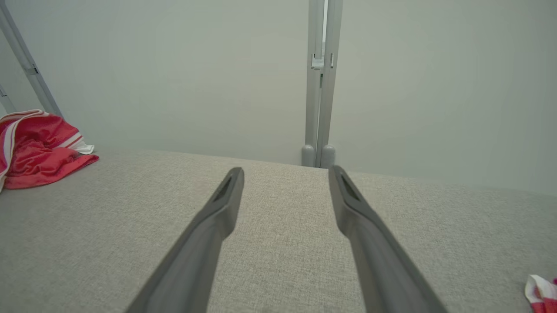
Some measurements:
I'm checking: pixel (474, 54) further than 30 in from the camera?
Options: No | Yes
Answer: No
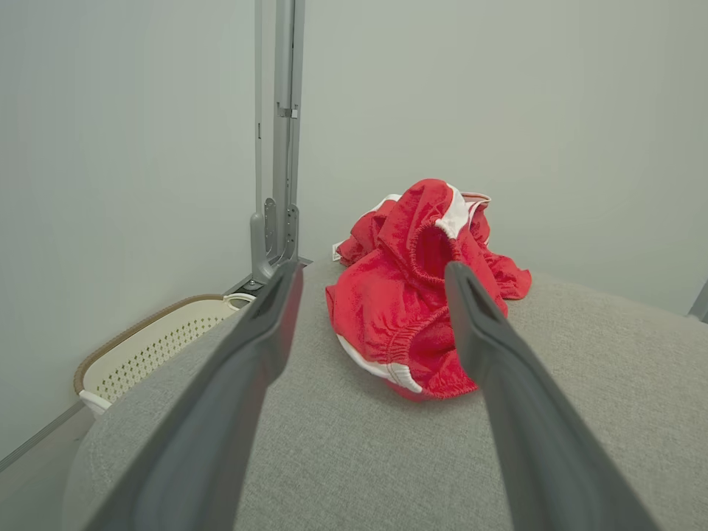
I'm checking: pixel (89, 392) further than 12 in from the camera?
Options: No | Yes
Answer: Yes
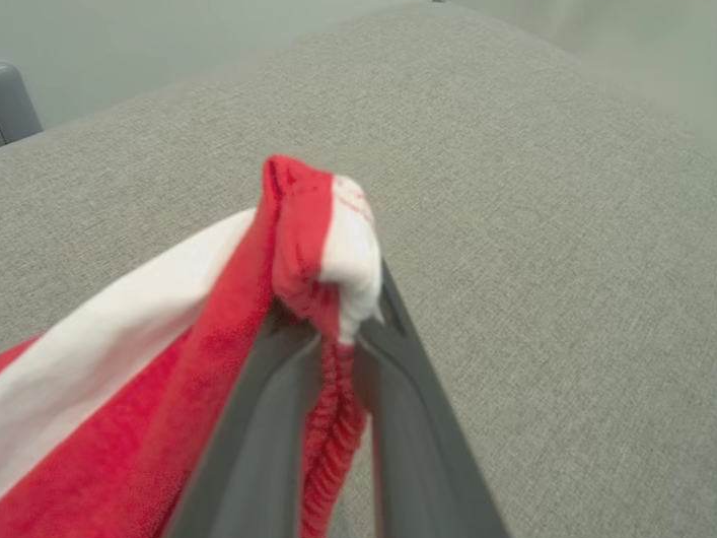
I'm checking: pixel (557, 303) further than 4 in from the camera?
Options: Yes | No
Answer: Yes
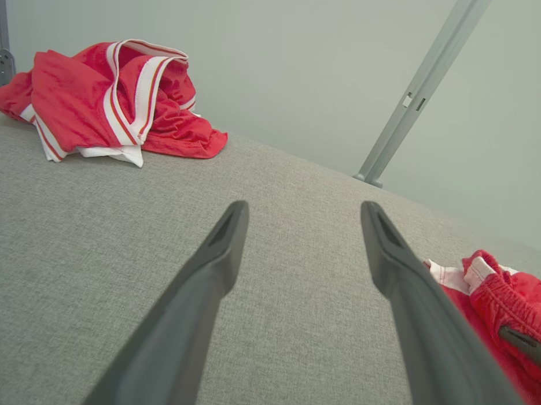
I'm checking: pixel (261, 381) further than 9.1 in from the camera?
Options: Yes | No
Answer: No
